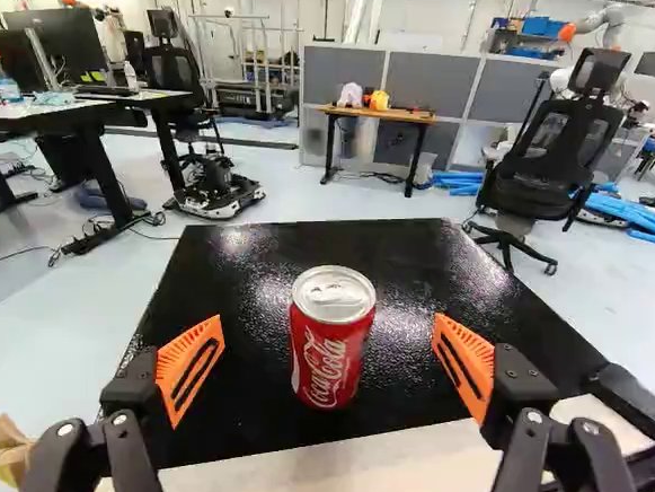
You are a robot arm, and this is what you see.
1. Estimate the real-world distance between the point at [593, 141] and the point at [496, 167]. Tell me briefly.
Approximately 0.44 m.
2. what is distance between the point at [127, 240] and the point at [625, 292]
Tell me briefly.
Approximately 3.24 m.
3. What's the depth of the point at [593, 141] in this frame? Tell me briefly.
Looks like 1.38 m.
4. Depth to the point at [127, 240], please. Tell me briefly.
1.79 m from the camera.
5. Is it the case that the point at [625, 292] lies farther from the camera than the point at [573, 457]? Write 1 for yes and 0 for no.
1
